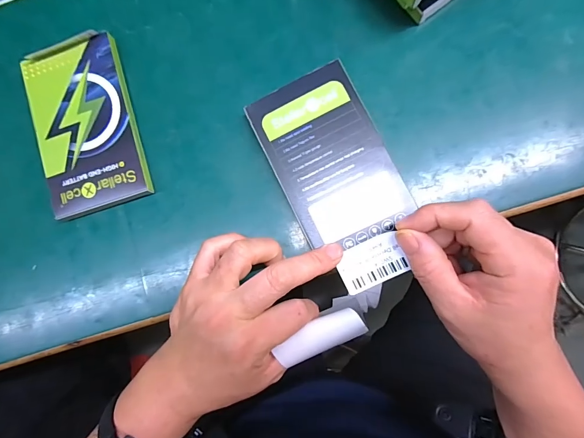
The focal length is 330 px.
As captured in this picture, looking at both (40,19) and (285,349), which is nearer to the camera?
(285,349)

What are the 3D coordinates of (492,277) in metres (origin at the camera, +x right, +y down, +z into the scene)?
(0.113, 0.034, 0.194)

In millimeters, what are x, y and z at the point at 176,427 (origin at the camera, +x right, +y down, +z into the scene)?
(-79, 143, 212)

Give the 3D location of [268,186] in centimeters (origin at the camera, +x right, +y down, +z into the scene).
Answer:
(-1.9, -2.3, 24.9)

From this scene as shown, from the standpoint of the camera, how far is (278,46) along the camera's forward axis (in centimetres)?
27.2

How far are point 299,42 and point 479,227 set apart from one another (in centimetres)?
19.2

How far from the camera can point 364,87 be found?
261 millimetres

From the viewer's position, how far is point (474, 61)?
0.264 m

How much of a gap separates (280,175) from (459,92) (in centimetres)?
14.6

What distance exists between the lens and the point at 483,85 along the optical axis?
0.853 ft

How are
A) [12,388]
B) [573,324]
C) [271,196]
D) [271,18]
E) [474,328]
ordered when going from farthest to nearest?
[573,324]
[12,388]
[271,18]
[271,196]
[474,328]

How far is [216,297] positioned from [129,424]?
0.379 feet

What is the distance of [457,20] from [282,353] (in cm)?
27.7

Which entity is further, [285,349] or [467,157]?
[467,157]

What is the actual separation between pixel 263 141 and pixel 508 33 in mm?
198

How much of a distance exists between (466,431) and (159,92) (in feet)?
1.166

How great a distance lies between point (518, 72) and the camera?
0.261m

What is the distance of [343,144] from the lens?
0.244 m

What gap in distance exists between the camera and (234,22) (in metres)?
0.276

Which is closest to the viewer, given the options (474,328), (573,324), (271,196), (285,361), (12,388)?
(474,328)

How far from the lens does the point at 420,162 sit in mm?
254

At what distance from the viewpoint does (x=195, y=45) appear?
273mm

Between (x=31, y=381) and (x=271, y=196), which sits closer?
(x=271, y=196)
